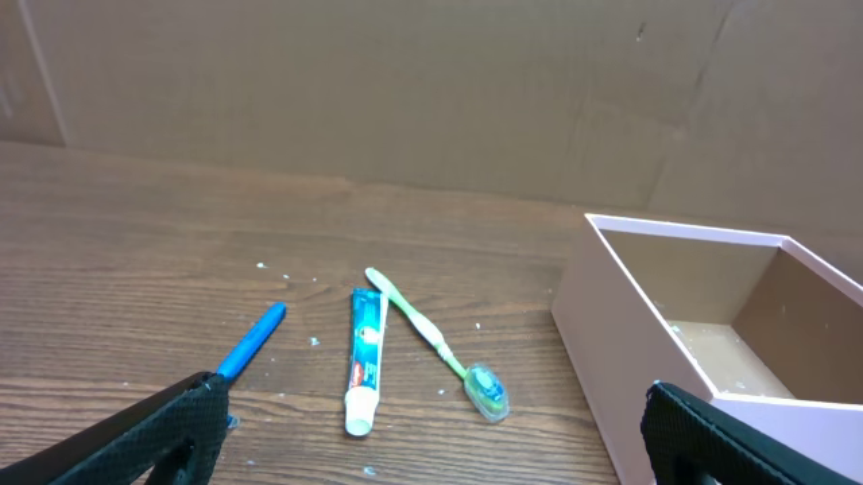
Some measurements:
Still short of the toothbrush at pixel column 483, row 385 after the jaws advance 0.33 meters straight ahead? Return a boolean.
Answer: False
gripper to the toothbrush at pixel column 483, row 385: go left or go right? Reply in plain English.
Answer: Right, as far as I can tell.
